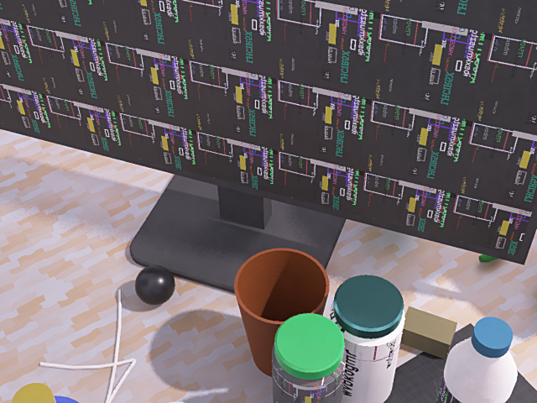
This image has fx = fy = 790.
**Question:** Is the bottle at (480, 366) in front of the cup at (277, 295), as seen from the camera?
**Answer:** Yep.

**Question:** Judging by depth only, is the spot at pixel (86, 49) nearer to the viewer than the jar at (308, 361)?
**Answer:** Nope.

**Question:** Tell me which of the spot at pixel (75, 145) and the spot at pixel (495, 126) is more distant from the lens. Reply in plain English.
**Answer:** The spot at pixel (75, 145) sits farther back.

